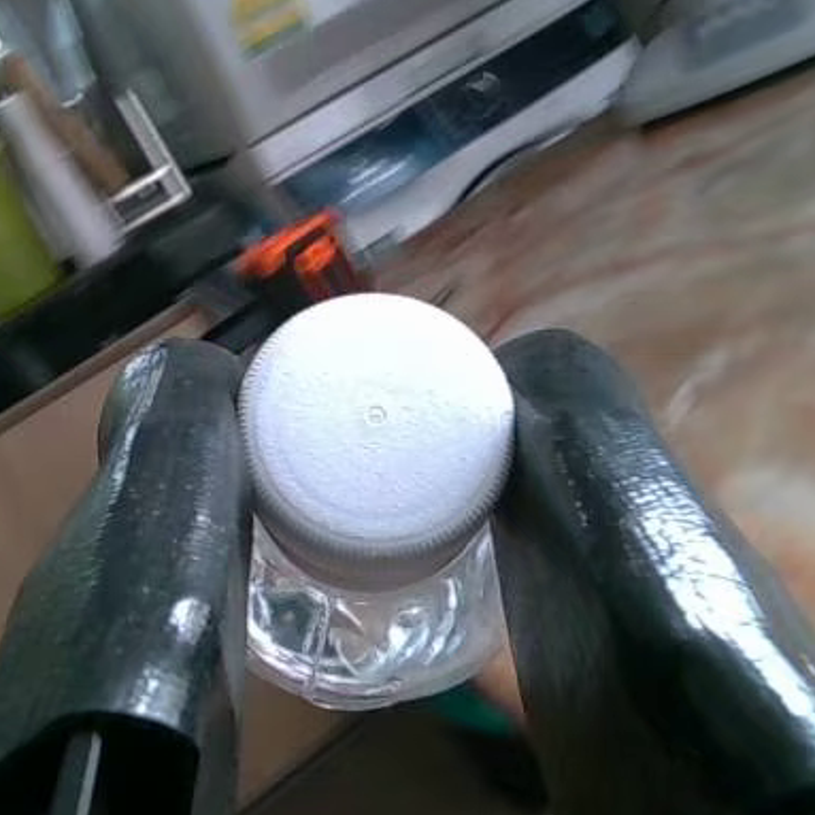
In reality, the white cap is 2.7 cm wide.
